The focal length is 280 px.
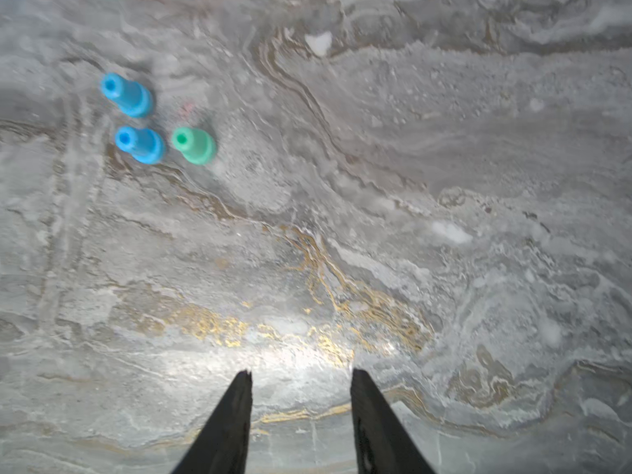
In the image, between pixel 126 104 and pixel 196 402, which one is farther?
pixel 196 402

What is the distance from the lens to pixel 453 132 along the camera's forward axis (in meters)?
0.227

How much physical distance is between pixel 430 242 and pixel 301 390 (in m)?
0.160

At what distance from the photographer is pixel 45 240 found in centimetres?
23.4

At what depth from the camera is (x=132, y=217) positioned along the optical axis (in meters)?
0.233

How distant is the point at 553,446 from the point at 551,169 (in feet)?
0.704

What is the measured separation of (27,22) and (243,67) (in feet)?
0.628

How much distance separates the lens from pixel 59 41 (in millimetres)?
223

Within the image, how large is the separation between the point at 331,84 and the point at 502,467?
13.09 inches

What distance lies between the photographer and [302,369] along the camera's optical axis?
0.792ft

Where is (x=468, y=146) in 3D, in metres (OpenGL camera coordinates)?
(0.123, 0.068, -0.228)

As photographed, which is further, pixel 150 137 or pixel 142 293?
pixel 142 293

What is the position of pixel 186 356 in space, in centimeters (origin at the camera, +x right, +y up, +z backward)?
(-11.4, -9.8, -24.1)

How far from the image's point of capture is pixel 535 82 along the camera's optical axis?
22.5 centimetres

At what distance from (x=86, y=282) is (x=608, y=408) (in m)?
0.453

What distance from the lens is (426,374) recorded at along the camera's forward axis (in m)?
0.241

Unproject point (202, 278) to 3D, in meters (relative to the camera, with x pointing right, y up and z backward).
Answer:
(-0.099, -0.033, -0.236)

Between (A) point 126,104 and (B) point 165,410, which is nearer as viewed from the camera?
(A) point 126,104

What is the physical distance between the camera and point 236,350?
240 mm

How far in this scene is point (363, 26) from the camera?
0.222m

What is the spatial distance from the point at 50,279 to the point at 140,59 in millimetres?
196
